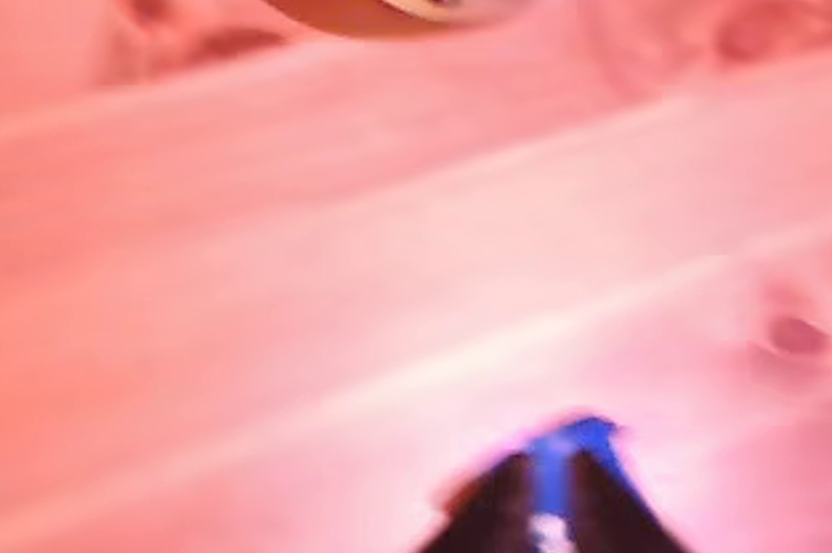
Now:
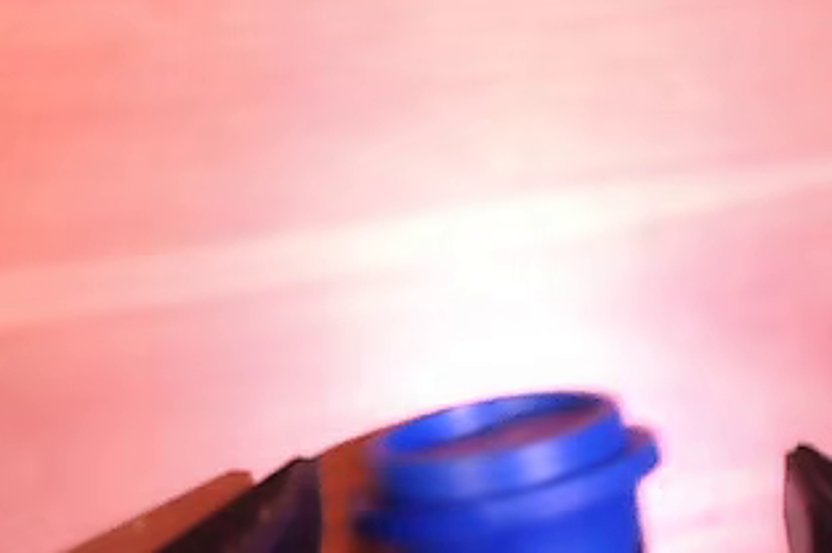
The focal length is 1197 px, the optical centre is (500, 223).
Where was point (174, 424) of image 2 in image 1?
[361, 482]
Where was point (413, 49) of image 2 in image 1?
[443, 255]
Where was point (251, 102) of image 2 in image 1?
[362, 303]
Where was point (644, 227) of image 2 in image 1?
[594, 324]
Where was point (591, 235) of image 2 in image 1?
[565, 335]
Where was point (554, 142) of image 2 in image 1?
[532, 288]
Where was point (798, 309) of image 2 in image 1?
[693, 352]
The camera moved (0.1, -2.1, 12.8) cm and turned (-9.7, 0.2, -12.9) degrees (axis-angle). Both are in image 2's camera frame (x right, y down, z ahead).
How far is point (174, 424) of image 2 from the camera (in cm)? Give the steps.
Same point in image 1: (361, 482)
Lens distortion: small
Without the rotation = (361, 482) rotated by (9.7, -0.2, 12.9) degrees = (329, 240)
Parallax in y = 240 − 424 = -184 px
Pixels from centre = 240 − 223 = 17 px
Depth = (focal length × move down − pixels from centre × move ahead) / parallax = (1197 × (-2.1) − 17 × 12.8) / (-184) = (-2513.7 − 217.6) / (-184) = -2731.3 / (-184) = 14.8 cm
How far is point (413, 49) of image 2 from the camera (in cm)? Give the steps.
Same point in image 1: (443, 255)
Lens distortion: small
Without the rotation = (443, 255) rotated by (9.7, -0.2, 12.9) degrees = (455, 39)
Parallax in x = 455 − 413 = 42 px
Pixels from centre = 455 − 500 = -45 px
Depth = (focal length × move right − pixels from centre × move ahead) / parallax = (1197 × 0.1 − (-45) × 12.8) / 42 = (119.7 − (-576)) / 42 = 695.7 / 42 = 16.6 cm
